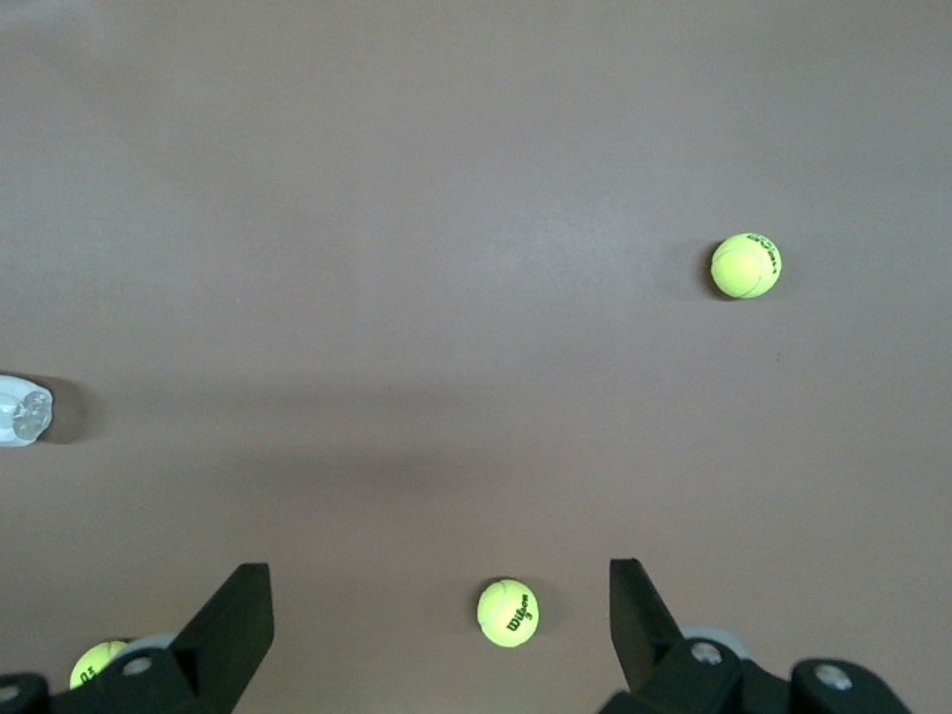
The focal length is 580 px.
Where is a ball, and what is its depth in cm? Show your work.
Pixel: (745, 264)
Endpoints: (746, 234), (746, 298)
Apparent size = 298 − 234 = 64 px
Actual size ≈ 6.4 cm
Depth = focal length × actual size ÷ apparent size = 580 × 6.4 ÷ 64 = 58.0 cm
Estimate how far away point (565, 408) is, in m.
0.646
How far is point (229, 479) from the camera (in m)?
0.658
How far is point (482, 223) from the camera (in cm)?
62.6
